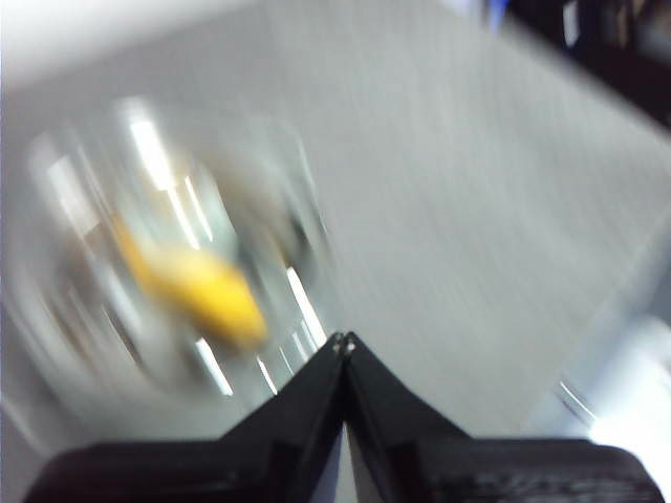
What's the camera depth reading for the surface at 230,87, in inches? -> 27.9
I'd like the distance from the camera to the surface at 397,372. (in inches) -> 19.5
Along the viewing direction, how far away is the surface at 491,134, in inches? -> 29.5
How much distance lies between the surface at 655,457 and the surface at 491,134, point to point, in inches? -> 19.1
